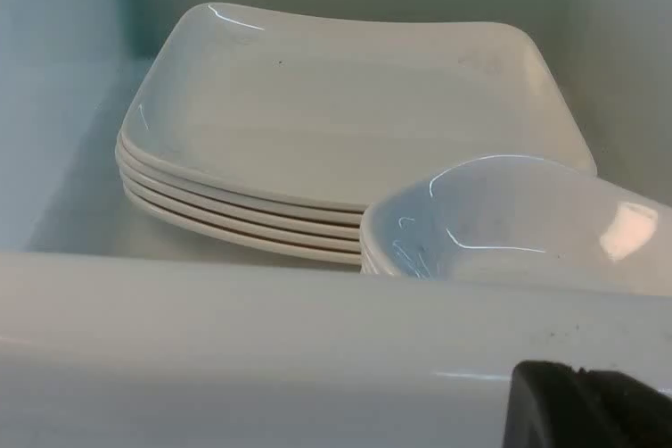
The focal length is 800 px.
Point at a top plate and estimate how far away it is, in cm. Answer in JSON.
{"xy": [298, 110], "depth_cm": 46.1}
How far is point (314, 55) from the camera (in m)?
0.522
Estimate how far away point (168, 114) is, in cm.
42.7
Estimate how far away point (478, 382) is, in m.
0.136
